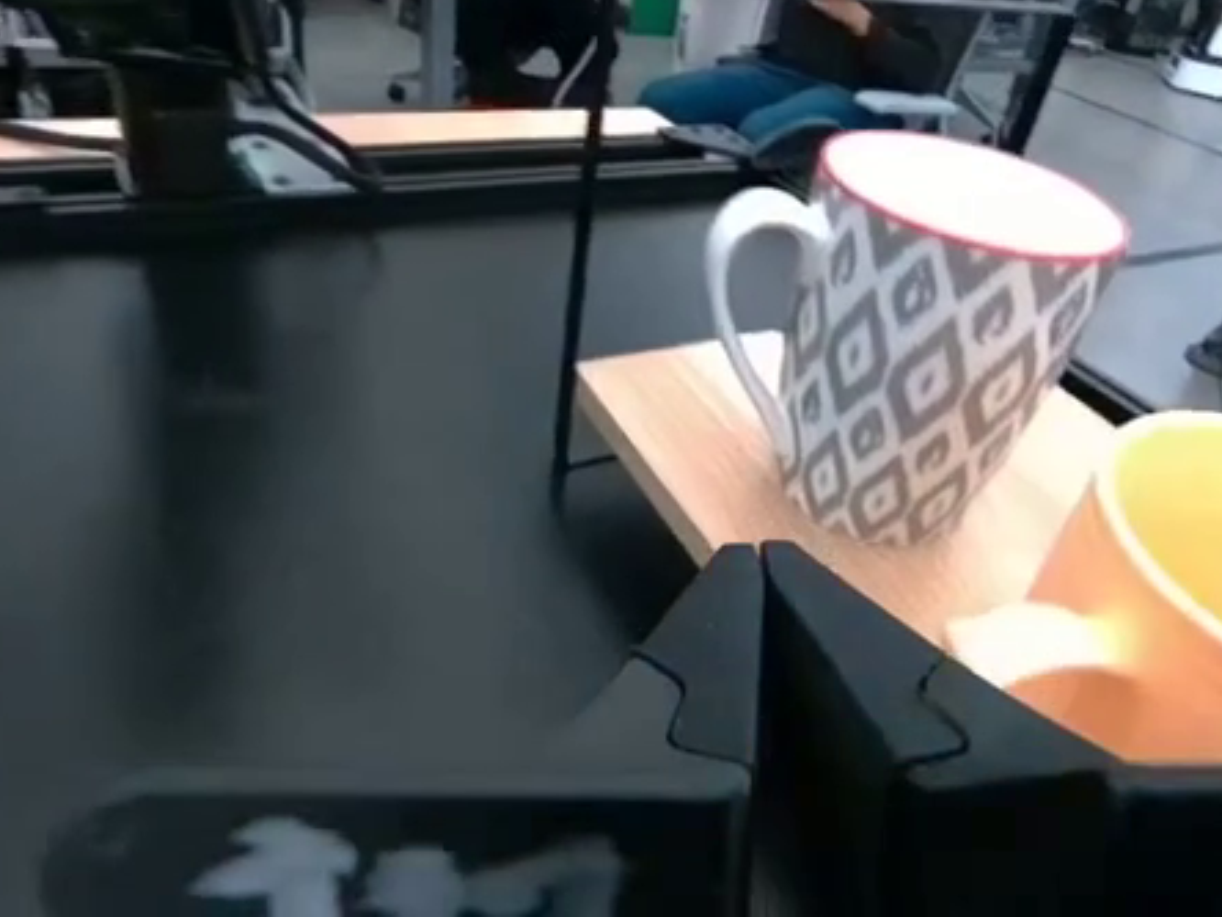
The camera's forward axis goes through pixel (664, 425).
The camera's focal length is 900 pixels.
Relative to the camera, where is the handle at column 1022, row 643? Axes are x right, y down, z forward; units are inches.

(2.2, 1.3, 5.6)

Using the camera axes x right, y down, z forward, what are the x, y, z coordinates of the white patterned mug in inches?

(2.7, -1.7, 8.2)

